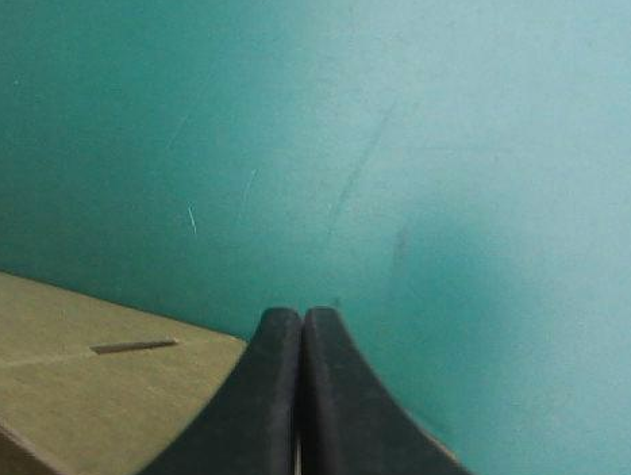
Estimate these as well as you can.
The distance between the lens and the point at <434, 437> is 28.8 cm.
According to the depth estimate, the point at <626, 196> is 27.4 cm from the camera.
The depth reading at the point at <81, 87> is 31.6 cm.
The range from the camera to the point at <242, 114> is 30.3 cm.
